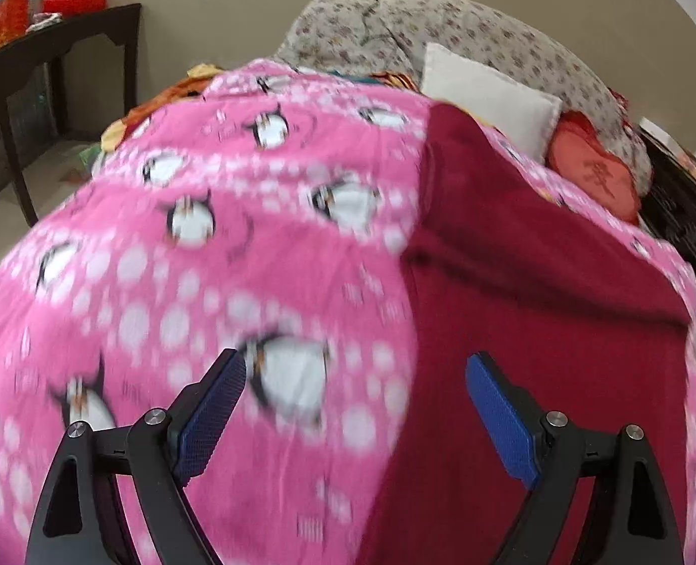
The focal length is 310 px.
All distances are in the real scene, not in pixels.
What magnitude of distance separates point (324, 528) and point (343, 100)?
1.172ft

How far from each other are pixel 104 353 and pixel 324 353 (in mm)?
122

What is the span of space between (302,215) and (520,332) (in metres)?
0.180

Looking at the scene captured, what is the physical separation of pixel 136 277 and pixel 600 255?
37.6 centimetres

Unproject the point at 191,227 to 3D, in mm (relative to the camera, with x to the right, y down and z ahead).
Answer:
(-99, -34, 176)

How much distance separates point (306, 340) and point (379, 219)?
11.4cm

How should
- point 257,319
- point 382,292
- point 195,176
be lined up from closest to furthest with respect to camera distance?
point 257,319
point 382,292
point 195,176

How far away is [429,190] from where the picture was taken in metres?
0.210

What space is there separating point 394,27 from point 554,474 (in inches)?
37.78

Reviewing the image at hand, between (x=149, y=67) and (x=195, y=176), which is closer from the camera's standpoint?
(x=195, y=176)

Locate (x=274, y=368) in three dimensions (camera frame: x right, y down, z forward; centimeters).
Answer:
(-3.8, 4.4, 15.3)

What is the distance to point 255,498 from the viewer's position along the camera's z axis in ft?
0.372

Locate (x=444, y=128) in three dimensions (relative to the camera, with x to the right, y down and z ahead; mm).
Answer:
(82, -130, 230)

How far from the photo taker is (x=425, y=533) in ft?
0.372

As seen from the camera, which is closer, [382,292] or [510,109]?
[382,292]

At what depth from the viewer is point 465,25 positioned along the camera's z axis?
1.962 feet

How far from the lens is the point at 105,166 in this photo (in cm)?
25.3

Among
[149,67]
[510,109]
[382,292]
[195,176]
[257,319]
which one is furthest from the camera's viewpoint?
[149,67]

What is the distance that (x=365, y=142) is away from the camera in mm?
243

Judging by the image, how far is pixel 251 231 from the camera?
0.637ft

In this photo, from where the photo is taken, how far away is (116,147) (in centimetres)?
33.2

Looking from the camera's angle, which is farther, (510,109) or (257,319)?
(510,109)

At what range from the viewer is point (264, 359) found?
0.153 m
